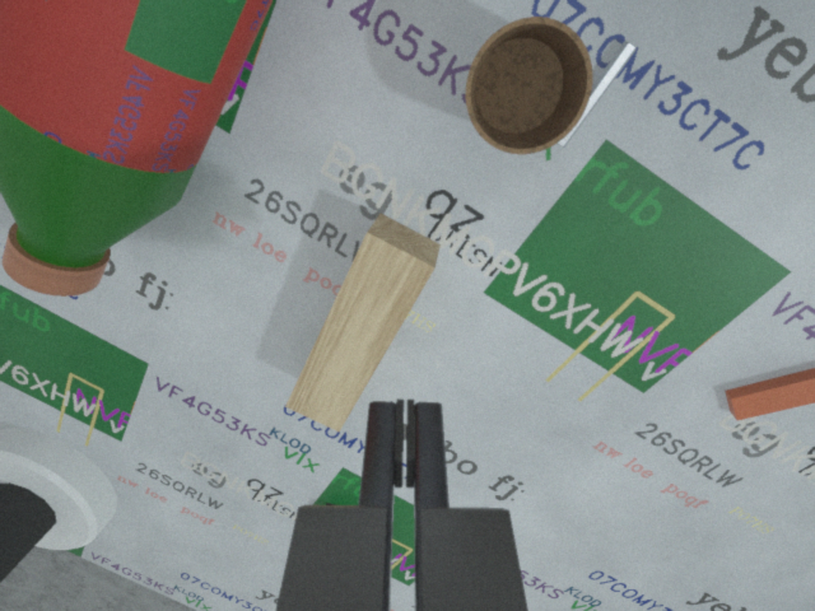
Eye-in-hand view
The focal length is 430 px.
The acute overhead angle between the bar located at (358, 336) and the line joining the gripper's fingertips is 64°.
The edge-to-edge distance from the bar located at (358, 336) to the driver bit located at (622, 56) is 5.4 cm.
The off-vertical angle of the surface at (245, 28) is 3°.
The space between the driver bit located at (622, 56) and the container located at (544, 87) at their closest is 0.6 cm.
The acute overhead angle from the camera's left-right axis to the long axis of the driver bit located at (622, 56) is 60°.
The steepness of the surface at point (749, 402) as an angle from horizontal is 0°.
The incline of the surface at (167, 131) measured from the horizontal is 64°.
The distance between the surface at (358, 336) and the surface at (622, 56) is 12.6 cm.
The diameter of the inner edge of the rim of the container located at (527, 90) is 2.9 cm.
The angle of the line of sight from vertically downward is 29°.
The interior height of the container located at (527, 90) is 2.8 cm.
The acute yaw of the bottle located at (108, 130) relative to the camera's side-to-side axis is 53°.
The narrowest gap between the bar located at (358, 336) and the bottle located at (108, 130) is 5.8 cm.
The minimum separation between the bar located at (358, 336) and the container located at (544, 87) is 4.4 cm.
